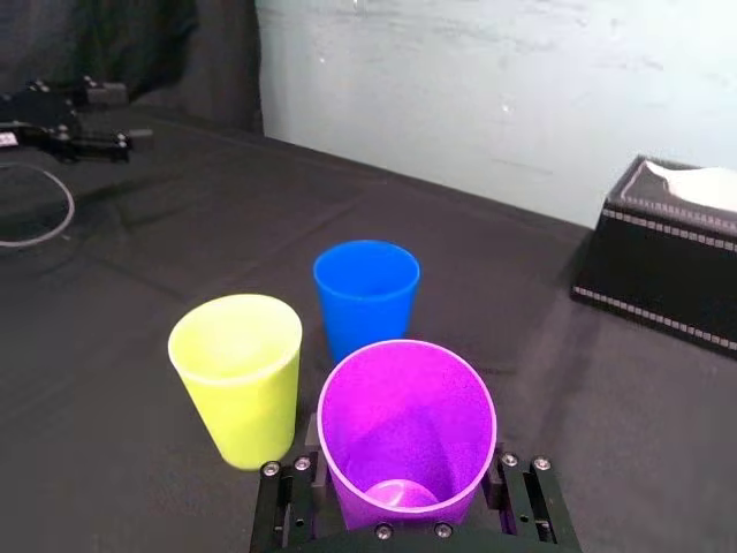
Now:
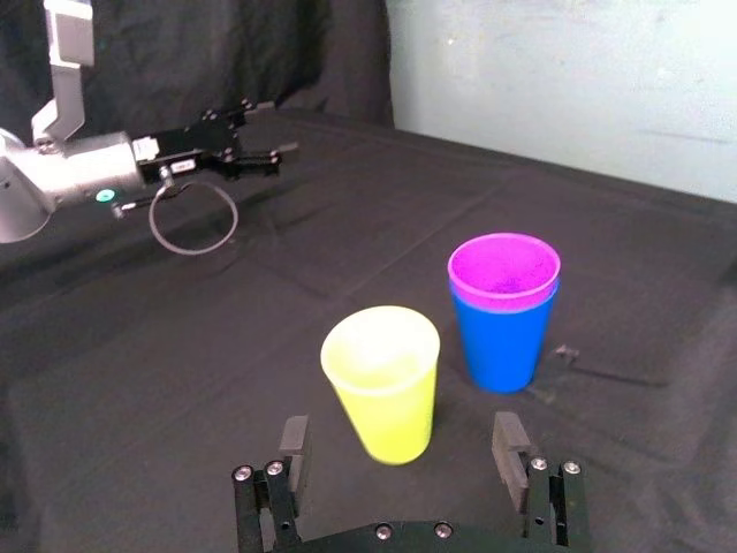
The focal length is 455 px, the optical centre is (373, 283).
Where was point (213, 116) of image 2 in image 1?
[45, 89]
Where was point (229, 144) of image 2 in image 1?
[65, 121]
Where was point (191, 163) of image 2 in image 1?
[12, 137]
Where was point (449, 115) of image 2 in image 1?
[320, 131]
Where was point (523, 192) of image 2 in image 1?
[388, 202]
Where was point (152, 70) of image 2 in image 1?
out of view
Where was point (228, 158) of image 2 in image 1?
[63, 136]
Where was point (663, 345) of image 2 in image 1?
[511, 337]
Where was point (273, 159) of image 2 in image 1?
[121, 143]
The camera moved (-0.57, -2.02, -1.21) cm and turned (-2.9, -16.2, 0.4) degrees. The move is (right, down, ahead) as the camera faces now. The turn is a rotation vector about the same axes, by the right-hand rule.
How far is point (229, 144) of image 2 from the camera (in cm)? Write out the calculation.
Same point in image 1: (65, 121)
Lens distortion: small
Corrected for the turn = (65, 121) rotated by (2.9, 16.2, -0.4) degrees = (222, 119)
Disparity in y = 119 − 144 = -25 px
Pixels from centre = 119 − 283 = -164 px
Depth = (focal length × move down − pixels from centre × move ahead) ÷ disparity = (455 × (-2.02) − (-164) × (-1.21)) ÷ (-25) = (-919.1 − 198.44) ÷ (-25) = -1117.54 ÷ (-25) = 44.7 cm
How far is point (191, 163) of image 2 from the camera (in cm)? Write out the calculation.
Same point in image 1: (12, 137)
Lens distortion: small
Corrected for the turn = (12, 137) rotated by (2.9, 16.2, -0.4) degrees = (182, 138)
Disparity in y = 138 − 163 = -25 px
Pixels from centre = 138 − 283 = -145 px
Depth = (focal length × move down − pixels from centre × move ahead) ÷ disparity = (455 × (-2.02) − (-145) × (-1.21)) ÷ (-25) = (-919.1 − 175.45) ÷ (-25) = -1094.55 ÷ (-25) = 43.8 cm
